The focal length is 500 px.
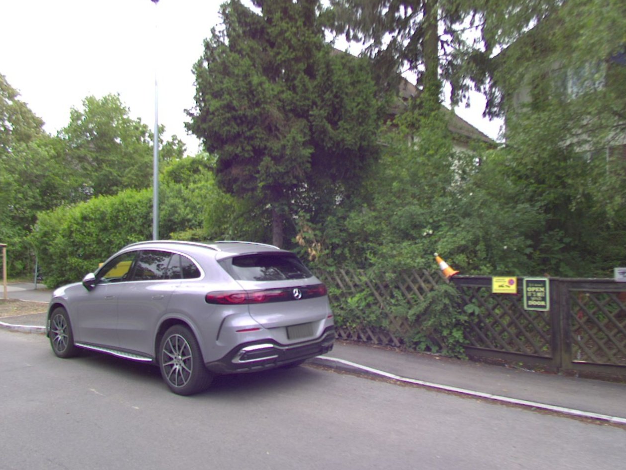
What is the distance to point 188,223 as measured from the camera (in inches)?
607

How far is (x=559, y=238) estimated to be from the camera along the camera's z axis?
9.58 meters

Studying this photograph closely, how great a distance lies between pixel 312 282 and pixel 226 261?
0.98 m

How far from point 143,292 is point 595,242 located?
8651 mm

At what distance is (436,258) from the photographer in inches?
299

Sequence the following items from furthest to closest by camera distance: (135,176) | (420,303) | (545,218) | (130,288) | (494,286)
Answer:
(135,176)
(545,218)
(420,303)
(494,286)
(130,288)

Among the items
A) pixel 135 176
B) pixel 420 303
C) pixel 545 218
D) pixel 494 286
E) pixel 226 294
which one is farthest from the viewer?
pixel 135 176

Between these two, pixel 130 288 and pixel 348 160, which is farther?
pixel 348 160

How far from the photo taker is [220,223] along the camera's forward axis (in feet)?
42.0

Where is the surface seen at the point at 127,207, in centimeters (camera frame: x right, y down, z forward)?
(-652, -95, 1715)

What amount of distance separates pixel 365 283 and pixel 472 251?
197 centimetres

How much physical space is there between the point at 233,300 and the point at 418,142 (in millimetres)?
5610

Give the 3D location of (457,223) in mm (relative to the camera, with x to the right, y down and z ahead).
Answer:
(2319, -177, 8124)

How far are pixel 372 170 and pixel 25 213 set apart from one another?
26.8m

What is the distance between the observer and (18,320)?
36.7 ft

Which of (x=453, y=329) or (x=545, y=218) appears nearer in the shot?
(x=453, y=329)

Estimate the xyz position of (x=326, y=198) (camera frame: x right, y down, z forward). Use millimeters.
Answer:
(287, -778, 11070)

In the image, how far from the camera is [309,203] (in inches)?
417

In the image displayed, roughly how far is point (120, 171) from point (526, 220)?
96.5 feet

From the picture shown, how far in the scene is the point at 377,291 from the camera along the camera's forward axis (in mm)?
7596

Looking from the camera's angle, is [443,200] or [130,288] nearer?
[130,288]

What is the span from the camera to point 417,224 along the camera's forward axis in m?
8.20

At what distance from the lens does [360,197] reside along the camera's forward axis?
34.0 ft
